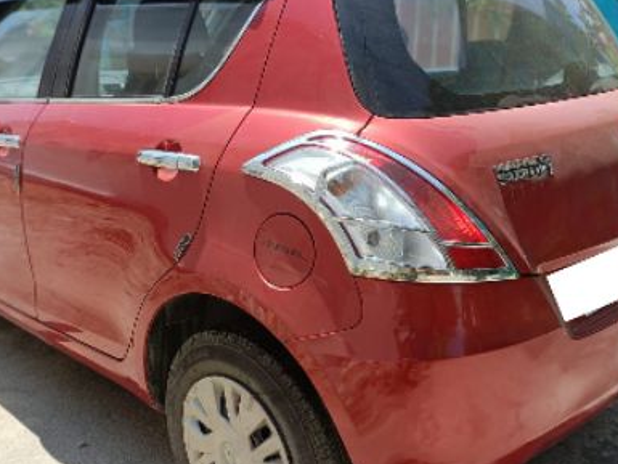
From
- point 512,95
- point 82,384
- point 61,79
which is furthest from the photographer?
point 82,384

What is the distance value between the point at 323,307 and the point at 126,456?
4.78 feet

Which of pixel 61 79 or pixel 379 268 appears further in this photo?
pixel 61 79

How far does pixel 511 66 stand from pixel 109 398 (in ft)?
7.16

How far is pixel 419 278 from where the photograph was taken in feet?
5.91

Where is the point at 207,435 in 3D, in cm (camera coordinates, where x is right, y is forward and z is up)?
(-31, 235, -62)

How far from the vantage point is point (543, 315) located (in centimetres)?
191

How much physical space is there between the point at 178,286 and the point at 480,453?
0.95 metres

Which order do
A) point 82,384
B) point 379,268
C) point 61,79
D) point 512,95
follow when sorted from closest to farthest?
point 379,268, point 512,95, point 61,79, point 82,384

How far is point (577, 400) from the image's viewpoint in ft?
6.76

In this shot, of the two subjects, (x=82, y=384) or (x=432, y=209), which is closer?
(x=432, y=209)

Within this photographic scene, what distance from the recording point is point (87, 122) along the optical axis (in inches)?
106

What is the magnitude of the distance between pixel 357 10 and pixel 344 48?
12 centimetres

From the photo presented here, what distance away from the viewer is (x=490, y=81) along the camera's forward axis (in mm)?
2206

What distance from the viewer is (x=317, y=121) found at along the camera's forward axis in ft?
6.65

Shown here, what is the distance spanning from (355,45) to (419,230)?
21.7 inches

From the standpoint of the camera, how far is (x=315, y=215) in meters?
1.89

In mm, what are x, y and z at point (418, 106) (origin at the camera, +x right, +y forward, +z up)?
(274, 1992, 317)

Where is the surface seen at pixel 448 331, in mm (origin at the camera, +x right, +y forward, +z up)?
(315, 1794, -225)

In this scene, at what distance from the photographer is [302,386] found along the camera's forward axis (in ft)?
6.75

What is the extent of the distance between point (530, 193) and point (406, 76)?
432mm

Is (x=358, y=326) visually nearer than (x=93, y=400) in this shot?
Yes

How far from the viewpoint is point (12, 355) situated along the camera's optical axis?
3865 millimetres
